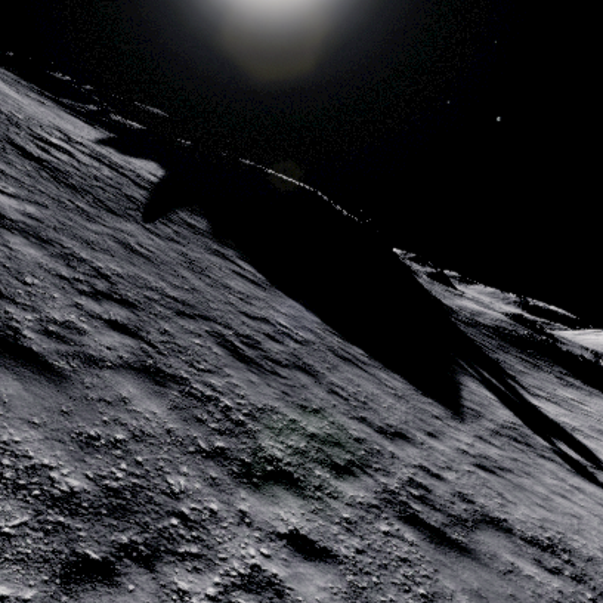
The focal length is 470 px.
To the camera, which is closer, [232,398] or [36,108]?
[232,398]

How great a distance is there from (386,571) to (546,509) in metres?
5.86

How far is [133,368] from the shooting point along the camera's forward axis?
6609mm

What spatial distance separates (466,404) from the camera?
14932 mm

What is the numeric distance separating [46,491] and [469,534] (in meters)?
5.86

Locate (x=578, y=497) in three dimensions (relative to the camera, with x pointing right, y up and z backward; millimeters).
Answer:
(6308, -4359, -11689)

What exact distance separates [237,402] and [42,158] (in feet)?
38.0

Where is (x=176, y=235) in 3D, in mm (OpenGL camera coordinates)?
(-3953, 2131, -14671)

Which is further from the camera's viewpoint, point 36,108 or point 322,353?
point 36,108

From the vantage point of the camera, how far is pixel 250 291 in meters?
13.4

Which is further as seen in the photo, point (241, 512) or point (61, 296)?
point (61, 296)

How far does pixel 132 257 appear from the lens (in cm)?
1061

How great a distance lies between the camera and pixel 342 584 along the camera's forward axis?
16.8 ft

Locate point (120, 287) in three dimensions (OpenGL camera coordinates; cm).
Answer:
(-340, 30, -881)

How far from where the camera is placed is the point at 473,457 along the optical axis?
10761mm

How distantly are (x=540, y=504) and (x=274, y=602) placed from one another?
756 cm

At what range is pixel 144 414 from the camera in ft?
19.2

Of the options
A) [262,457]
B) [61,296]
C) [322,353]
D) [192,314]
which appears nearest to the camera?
[262,457]

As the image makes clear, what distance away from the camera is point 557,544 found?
8680 mm

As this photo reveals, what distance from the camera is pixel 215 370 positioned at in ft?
26.0

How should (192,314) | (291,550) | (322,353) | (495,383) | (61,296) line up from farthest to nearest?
(495,383) → (322,353) → (192,314) → (61,296) → (291,550)

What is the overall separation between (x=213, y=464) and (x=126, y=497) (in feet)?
4.18

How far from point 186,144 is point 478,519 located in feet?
118
